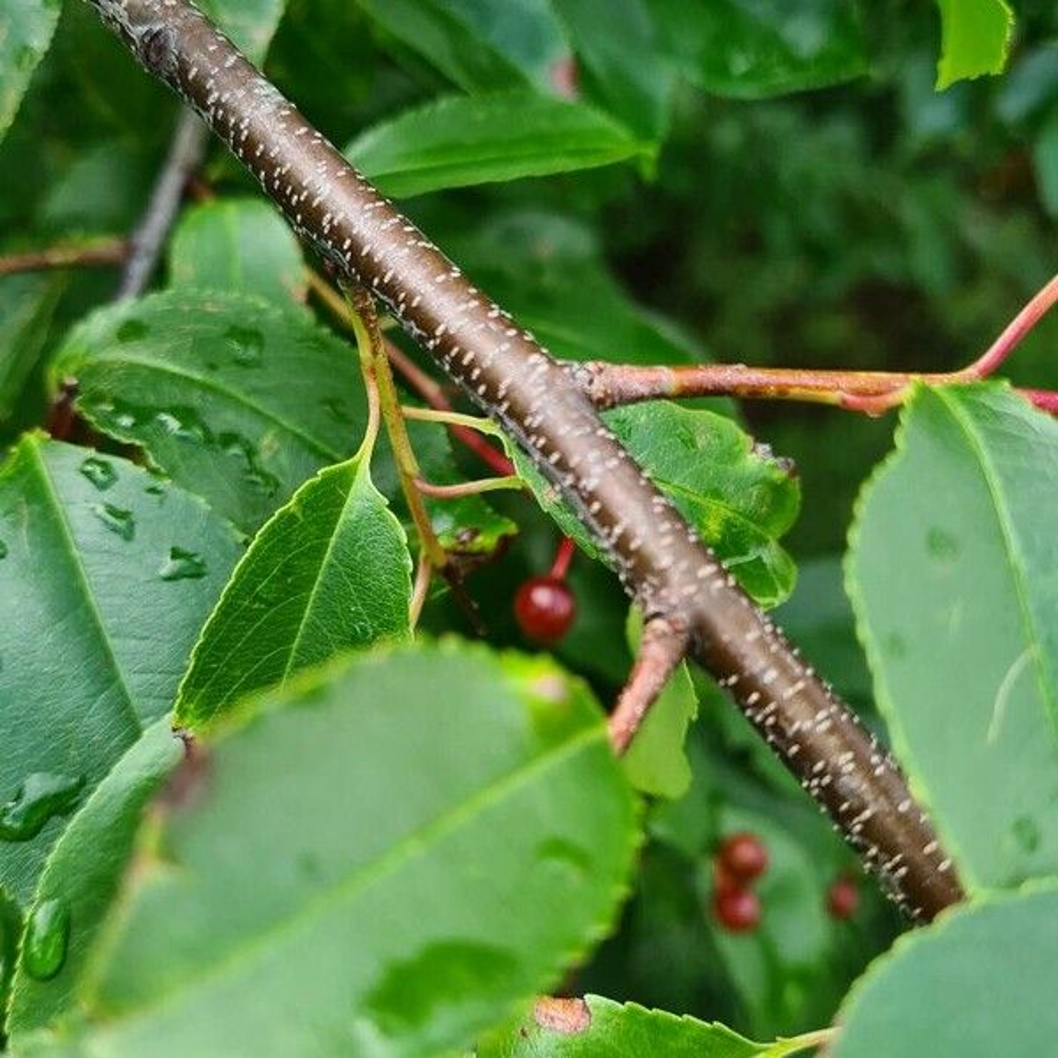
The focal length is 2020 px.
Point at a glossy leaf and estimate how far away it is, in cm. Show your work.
Position in the image: (623, 1035)
Opposite edges: (478, 1050), (803, 1043)
Apparent size = sqrt((803 - 478)**2 + (1050 - 1043)**2) = 325 px
Actual size ~ 3.4 cm
Distance from the camera = focal length * actual size / apparent size = 2020 * 3.4 / 325 = 21.1 cm
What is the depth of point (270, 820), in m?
0.157
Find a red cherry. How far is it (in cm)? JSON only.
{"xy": [545, 609], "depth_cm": 28.9}
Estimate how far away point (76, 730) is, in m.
0.219
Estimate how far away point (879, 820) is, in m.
0.180
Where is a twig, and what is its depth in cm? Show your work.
Position in the image: (395, 429)
Opposite edges: (357, 288), (438, 570)
Apparent size = sqrt((438 - 357)**2 + (570 - 288)**2) = 293 px
Actual size ~ 3.2 cm
Distance from the camera = focal length * actual size / apparent size = 2020 * 3.2 / 293 = 22.1 cm
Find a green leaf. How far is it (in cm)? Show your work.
Position in the image: (219, 392)
Opposite edges: (64, 346), (357, 438)
Apparent size = sqrt((357 - 64)**2 + (438 - 346)**2) = 307 px
Actual size ~ 3.7 cm
Distance from the camera = focal length * actual size / apparent size = 2020 * 3.7 / 307 = 24.3 cm
